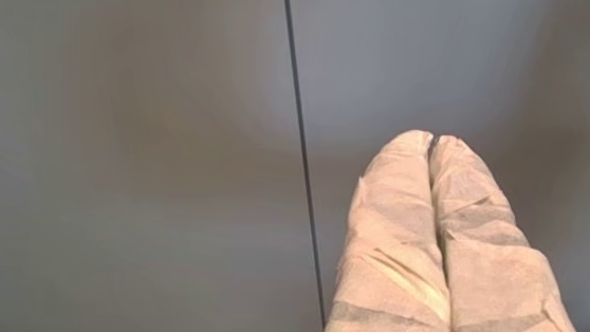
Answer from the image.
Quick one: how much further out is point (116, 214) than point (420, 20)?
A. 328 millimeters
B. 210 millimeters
B.
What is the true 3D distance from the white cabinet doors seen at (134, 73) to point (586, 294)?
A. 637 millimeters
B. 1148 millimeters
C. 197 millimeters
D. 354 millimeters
A.
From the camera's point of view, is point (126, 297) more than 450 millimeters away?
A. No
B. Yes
B.
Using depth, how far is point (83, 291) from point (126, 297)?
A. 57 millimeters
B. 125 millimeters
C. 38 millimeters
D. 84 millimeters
A.
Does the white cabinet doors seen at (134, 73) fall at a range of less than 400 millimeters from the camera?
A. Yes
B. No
B.
